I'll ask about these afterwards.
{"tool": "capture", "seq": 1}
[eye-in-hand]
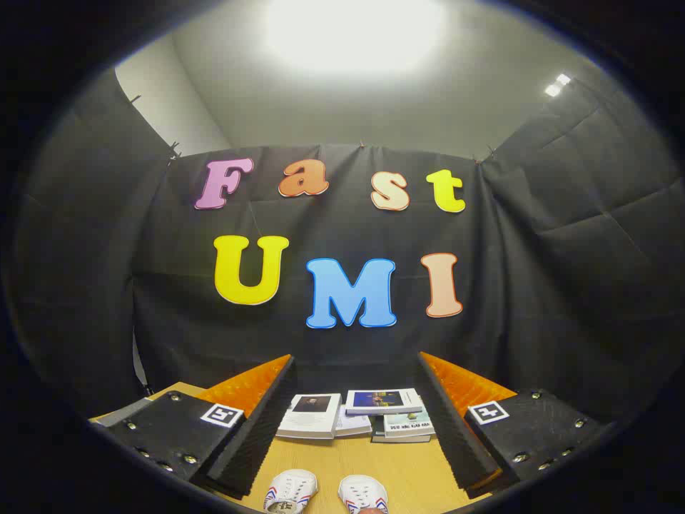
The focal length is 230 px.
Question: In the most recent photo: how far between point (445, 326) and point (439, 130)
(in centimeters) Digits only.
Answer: 242.3

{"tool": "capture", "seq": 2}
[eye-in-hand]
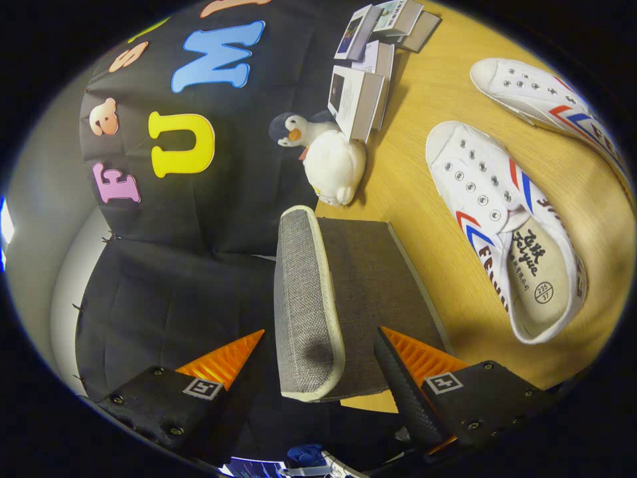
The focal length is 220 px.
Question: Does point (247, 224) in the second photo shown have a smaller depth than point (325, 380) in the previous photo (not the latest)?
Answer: No.

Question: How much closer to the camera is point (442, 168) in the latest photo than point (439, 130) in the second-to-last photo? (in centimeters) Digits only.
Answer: 193.4

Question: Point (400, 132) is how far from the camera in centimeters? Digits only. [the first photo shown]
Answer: 224.0

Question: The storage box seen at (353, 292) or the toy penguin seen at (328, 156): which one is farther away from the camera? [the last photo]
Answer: toy penguin

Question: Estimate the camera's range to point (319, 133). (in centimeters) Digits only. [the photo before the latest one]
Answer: 239.3

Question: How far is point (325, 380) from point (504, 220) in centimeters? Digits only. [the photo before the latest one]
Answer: 110.0

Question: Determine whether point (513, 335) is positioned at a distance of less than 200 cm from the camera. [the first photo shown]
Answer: Yes.

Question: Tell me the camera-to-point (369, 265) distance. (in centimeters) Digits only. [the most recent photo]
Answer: 26.0

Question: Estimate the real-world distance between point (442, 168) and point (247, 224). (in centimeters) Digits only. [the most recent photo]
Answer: 96.8

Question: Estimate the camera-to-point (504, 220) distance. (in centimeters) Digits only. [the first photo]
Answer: 86.7

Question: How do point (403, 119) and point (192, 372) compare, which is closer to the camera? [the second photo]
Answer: point (192, 372)

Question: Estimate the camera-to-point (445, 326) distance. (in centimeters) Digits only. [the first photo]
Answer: 85.3

